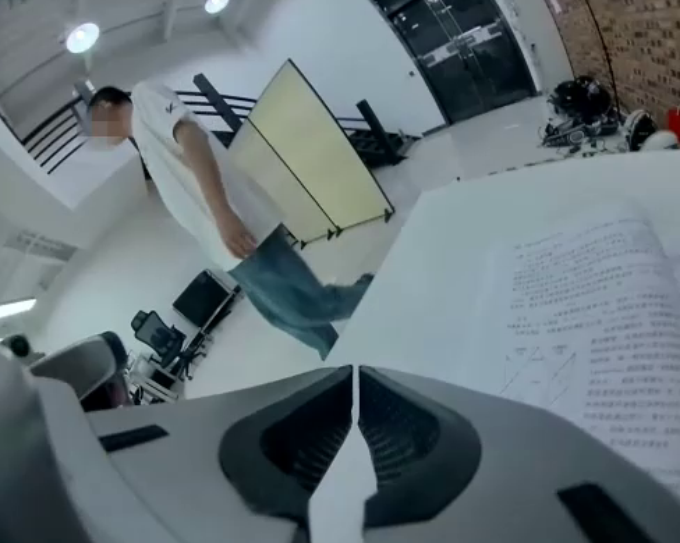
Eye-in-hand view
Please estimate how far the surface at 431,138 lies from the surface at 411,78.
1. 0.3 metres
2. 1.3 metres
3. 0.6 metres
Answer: 2
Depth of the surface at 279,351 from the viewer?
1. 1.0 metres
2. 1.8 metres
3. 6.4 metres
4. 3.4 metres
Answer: 2
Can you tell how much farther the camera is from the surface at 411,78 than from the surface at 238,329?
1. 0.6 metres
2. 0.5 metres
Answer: 2
